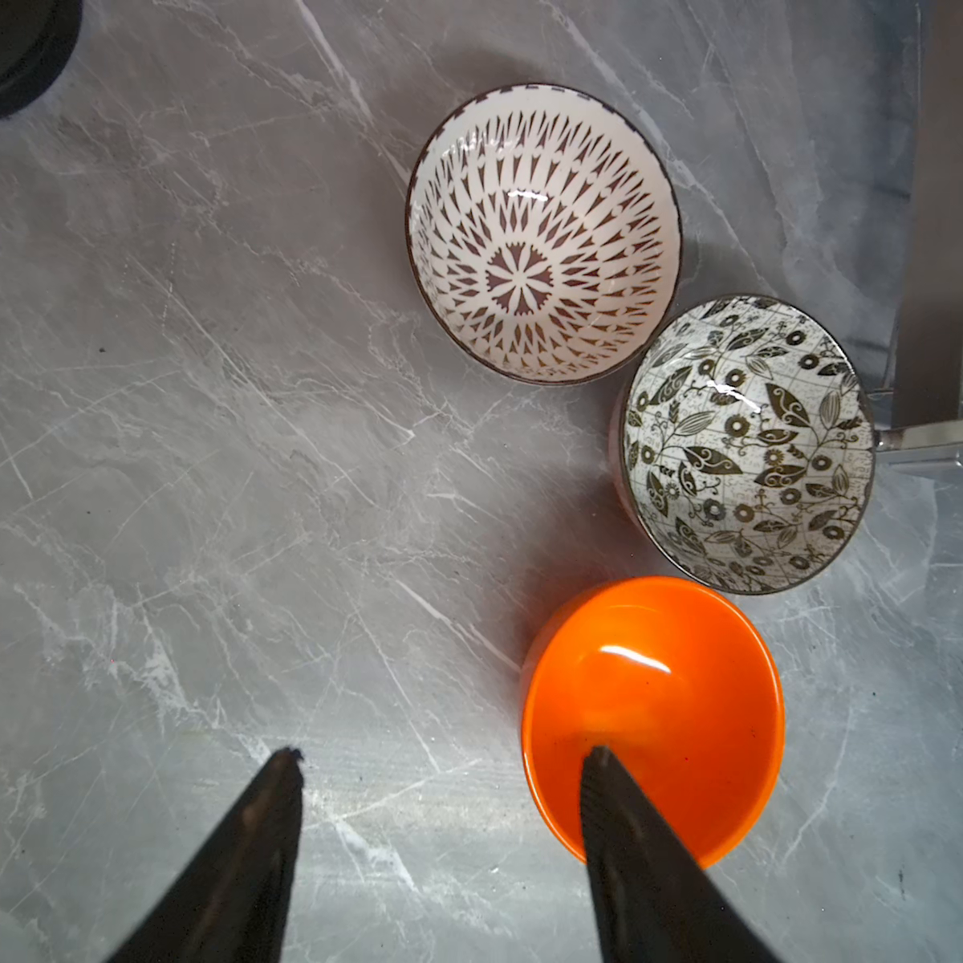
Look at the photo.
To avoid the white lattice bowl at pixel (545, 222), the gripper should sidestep left.
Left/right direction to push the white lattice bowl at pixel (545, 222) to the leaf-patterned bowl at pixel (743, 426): right.
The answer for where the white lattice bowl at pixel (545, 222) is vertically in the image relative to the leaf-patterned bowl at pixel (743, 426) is up.
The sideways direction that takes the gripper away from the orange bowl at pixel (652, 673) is left.
